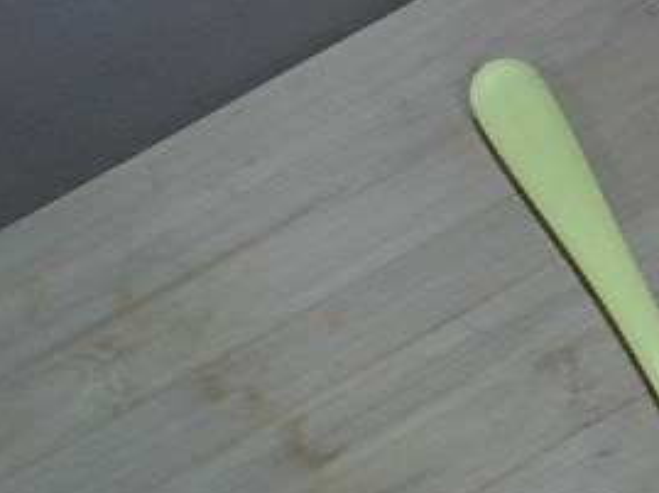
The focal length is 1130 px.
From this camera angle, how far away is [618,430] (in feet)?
1.080

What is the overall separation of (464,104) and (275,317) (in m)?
0.083

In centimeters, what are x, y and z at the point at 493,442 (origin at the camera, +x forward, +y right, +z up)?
(32.8, 4.7, -5.6)

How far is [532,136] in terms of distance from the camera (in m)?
0.328

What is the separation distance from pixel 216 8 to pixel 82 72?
0.046 m

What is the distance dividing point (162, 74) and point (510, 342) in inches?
5.21

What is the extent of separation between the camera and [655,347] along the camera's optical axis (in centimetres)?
32.6

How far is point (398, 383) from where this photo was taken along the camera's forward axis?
0.328 m

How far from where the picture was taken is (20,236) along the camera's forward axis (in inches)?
12.90

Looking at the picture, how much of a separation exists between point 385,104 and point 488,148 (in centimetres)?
3.3

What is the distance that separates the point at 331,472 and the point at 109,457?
0.210 ft

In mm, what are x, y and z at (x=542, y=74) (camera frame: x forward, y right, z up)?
(336, 62, 50)

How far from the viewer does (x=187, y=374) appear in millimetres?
326

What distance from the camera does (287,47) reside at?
1.145 ft

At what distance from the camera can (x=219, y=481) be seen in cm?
32.4

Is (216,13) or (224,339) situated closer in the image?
(224,339)

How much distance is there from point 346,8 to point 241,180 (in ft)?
0.215

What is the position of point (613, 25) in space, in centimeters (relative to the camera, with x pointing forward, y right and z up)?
(33.7, 8.3, 6.5)

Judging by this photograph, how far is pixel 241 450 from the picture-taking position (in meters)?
0.325
